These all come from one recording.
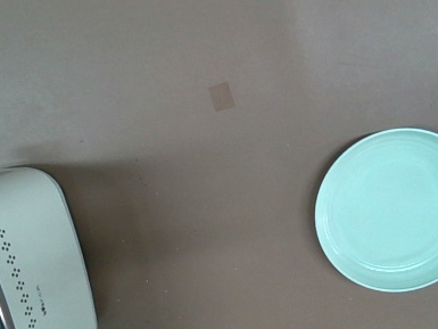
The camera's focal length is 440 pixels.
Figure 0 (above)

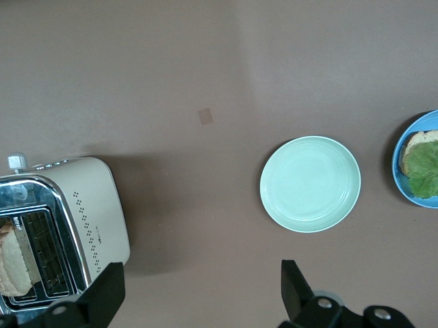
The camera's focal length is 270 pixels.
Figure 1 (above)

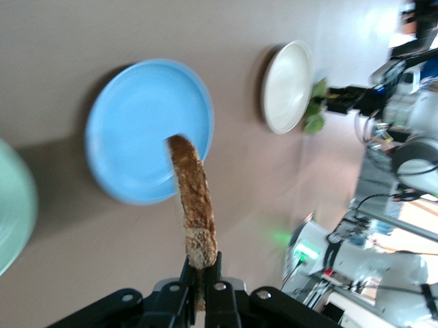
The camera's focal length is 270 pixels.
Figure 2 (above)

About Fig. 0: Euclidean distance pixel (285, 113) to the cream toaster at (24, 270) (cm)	32
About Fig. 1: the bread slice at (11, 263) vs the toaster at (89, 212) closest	bread slice
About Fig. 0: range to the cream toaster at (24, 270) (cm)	43
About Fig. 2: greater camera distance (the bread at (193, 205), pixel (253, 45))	pixel (253, 45)
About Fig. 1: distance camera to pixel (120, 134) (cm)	54
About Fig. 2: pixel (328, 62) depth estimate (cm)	77
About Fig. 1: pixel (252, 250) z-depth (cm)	58
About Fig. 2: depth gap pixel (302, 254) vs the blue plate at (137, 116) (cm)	59
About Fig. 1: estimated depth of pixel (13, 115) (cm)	53
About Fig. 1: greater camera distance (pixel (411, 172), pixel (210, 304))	pixel (210, 304)
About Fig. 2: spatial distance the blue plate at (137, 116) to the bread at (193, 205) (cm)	26
